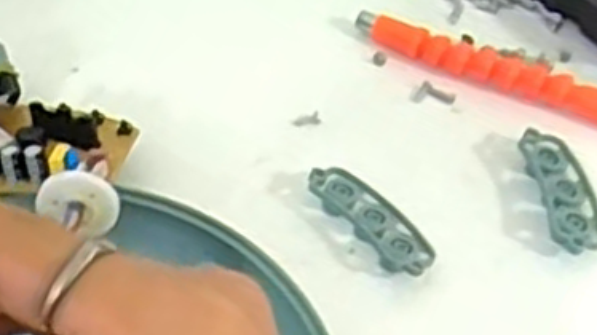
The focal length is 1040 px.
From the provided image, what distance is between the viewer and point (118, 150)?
460mm

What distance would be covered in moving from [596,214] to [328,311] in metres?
0.129

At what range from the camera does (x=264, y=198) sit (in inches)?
18.53

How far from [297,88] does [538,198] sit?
0.428 feet

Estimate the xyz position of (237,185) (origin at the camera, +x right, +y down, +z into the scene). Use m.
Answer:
(-0.028, 0.008, 0.475)

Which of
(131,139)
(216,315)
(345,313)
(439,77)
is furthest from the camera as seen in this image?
(439,77)

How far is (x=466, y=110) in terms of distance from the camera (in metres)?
0.510

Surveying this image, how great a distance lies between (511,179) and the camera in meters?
0.480

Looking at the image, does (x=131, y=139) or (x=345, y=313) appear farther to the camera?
(x=131, y=139)

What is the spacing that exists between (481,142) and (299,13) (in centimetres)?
12.9

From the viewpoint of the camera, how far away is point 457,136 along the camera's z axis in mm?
500

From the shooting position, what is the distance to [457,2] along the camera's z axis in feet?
1.859

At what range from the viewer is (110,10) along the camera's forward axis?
568 millimetres

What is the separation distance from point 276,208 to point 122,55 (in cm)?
13.5

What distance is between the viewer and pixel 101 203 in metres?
0.412

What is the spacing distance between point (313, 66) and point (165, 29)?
0.086 m

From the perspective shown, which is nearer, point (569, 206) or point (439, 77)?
point (569, 206)

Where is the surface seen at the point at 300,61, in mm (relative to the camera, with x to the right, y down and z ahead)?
(1, -54, 535)

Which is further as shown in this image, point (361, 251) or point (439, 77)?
point (439, 77)

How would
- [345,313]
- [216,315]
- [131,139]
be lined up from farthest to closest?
[131,139] > [345,313] > [216,315]

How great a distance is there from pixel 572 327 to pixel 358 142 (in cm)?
13.3

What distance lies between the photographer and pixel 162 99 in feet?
1.704

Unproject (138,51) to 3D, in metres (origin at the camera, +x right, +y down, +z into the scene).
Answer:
(-0.084, -0.061, 0.543)
